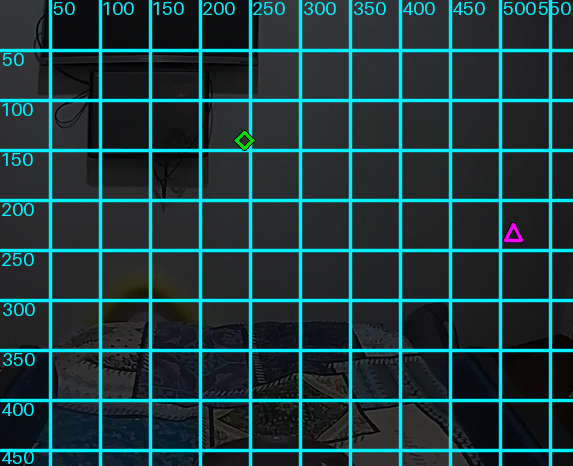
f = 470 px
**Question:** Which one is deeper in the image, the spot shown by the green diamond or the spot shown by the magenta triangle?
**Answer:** It's the spot shown by the magenta triangle.

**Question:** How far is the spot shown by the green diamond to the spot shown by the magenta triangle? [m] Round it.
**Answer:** Around 1.3 meters, point to point.

